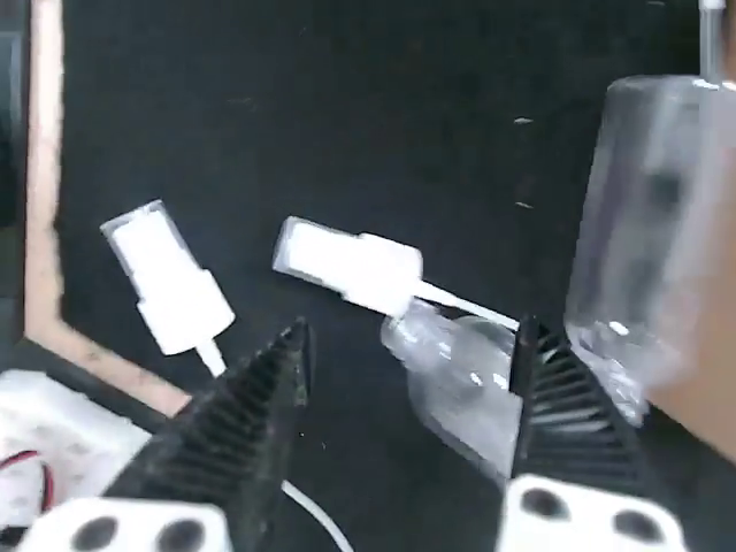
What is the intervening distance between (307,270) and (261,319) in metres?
0.023

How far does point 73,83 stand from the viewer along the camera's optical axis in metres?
0.150

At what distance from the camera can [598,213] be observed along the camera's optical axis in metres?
0.186

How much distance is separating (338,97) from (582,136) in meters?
0.087

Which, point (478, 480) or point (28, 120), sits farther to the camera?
point (478, 480)

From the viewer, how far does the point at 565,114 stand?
7.11 inches

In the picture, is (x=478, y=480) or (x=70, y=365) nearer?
(x=70, y=365)

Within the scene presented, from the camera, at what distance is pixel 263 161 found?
0.539 ft

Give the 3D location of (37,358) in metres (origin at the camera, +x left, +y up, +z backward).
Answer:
(0.102, -0.028, -0.166)

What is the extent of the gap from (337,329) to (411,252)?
0.122 ft

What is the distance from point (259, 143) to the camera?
16.3cm

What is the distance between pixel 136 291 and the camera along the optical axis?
0.164 m

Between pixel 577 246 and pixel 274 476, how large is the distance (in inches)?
5.63

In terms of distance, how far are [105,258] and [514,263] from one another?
138 mm

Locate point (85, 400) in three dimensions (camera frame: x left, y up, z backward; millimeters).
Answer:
(90, -43, -171)

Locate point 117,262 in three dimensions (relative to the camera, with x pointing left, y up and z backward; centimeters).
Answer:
(7.5, 0.2, -16.3)

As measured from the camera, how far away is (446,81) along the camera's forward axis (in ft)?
0.558

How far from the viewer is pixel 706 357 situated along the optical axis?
17.5 centimetres

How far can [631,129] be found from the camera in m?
0.175

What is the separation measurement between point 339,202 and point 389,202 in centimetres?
1.7
